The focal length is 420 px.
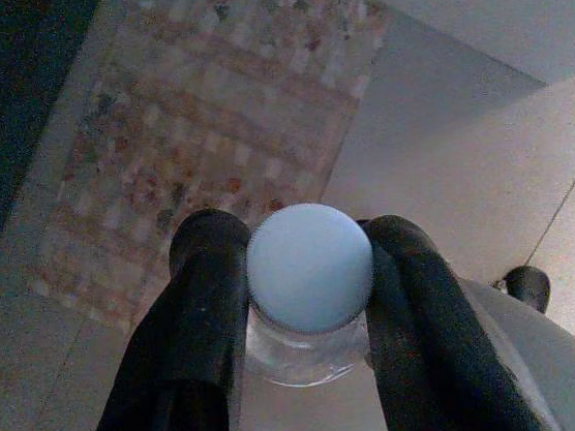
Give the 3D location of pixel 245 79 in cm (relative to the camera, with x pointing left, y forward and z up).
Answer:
(6.7, 68.0, 22.1)

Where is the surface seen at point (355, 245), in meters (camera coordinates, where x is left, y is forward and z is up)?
(-0.014, 0.088, -0.006)

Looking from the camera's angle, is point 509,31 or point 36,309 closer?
point 509,31

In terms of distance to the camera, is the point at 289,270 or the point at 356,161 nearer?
the point at 289,270

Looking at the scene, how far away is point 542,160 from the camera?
2.174 ft

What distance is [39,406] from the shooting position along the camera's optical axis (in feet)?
2.443

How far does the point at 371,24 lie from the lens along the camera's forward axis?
26.10 inches

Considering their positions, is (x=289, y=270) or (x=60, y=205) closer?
(x=289, y=270)

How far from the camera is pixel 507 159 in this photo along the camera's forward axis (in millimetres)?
665

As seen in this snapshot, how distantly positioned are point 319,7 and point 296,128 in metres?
0.192

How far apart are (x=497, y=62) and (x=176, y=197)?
0.553 m

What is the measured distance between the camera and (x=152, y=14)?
2.215 feet

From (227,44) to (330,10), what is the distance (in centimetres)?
17.2

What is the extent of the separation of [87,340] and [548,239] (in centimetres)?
78.5

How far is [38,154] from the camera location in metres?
0.699

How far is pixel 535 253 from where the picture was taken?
0.675 meters

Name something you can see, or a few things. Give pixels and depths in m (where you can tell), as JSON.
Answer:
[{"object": "clear bottle", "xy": [304, 344]}, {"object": "pale blue round cap", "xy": [310, 267], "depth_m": 0.086}]

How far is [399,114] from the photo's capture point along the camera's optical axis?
671mm
